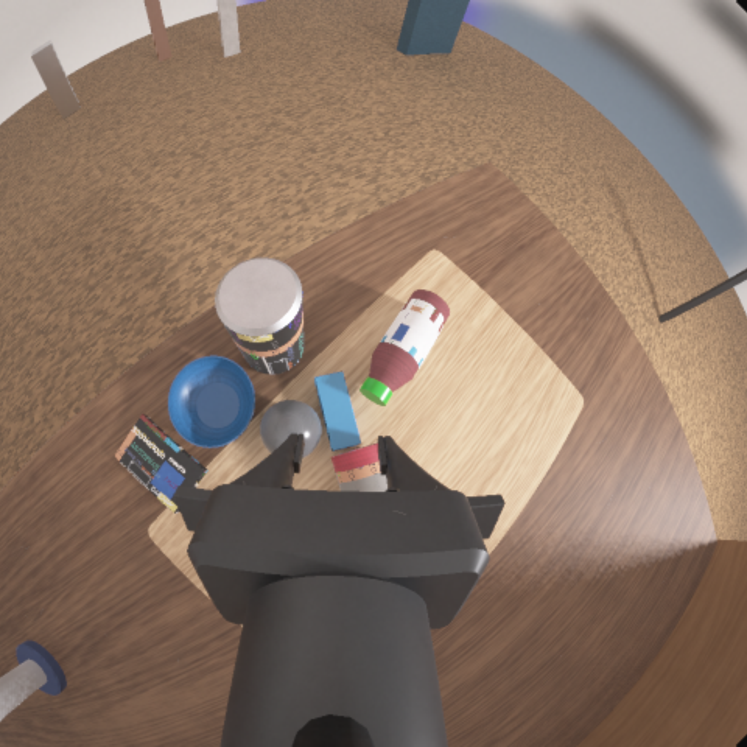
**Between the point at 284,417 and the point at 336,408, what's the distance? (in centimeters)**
6.2

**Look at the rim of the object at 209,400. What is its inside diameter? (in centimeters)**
8.6

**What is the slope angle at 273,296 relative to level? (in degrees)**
0

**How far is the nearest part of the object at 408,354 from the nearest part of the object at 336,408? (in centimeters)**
1.1

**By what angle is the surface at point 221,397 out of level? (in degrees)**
0

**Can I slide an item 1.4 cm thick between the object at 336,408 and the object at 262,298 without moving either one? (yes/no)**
yes

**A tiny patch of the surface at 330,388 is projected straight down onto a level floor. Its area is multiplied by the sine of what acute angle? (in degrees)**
90

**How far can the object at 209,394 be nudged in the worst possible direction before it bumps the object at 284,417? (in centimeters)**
0.9

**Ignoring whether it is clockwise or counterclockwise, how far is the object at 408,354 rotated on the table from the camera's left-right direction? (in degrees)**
58

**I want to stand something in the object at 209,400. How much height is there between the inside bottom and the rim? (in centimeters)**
2.8

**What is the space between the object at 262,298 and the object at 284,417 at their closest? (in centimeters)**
3.3

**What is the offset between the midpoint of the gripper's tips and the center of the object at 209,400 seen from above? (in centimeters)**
11.9

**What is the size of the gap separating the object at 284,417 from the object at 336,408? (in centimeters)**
0.7

